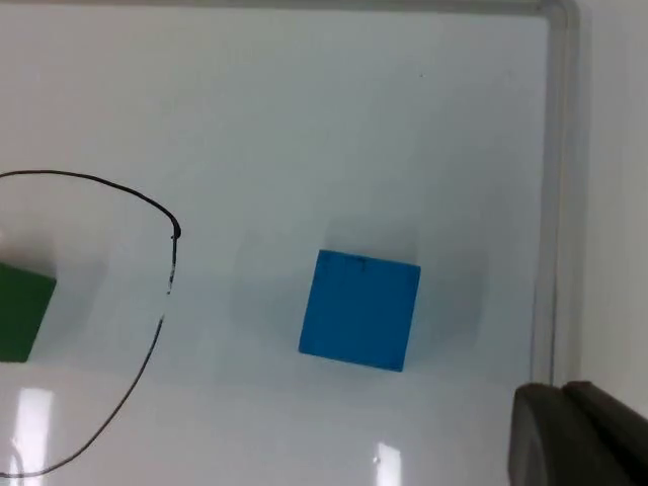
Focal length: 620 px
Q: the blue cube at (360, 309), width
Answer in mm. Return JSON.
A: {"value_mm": 49}
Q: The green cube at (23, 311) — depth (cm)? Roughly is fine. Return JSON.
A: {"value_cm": 34}
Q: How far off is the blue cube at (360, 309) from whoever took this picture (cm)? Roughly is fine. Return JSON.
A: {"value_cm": 28}
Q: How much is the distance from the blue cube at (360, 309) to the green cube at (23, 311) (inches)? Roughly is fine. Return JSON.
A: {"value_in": 7}
